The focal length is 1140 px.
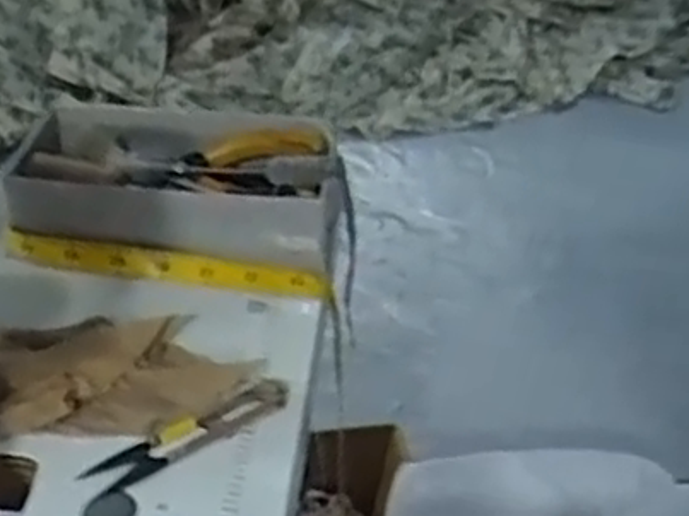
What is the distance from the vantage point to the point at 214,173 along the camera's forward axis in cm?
69.0

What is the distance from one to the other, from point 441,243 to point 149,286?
1.56m

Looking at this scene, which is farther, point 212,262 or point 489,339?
point 489,339

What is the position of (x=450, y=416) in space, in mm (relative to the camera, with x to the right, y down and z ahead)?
(171, 256, 1831)

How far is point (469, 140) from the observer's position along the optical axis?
2.61 meters

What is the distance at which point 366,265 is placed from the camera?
2.02m

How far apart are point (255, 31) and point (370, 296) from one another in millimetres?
970

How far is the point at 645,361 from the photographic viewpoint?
6.401ft

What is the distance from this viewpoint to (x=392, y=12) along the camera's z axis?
281.3cm

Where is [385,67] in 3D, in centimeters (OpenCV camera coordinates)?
(9.8, -45.4, 269.7)

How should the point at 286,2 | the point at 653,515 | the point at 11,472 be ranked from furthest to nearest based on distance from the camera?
the point at 286,2, the point at 653,515, the point at 11,472

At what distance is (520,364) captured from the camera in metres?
1.93

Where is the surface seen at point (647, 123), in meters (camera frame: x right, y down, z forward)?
(0.724, -0.321, 2.680)

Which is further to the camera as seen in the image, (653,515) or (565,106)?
(565,106)

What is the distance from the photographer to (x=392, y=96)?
2673mm

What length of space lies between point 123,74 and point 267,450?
6.790ft

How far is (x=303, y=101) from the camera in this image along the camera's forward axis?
8.398ft

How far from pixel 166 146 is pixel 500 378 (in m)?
1.27

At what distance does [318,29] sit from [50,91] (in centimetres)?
64.5

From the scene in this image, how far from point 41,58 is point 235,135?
1.86 meters

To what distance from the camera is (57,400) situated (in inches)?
21.14

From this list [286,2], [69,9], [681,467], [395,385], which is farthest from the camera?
[286,2]

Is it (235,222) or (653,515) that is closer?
(235,222)
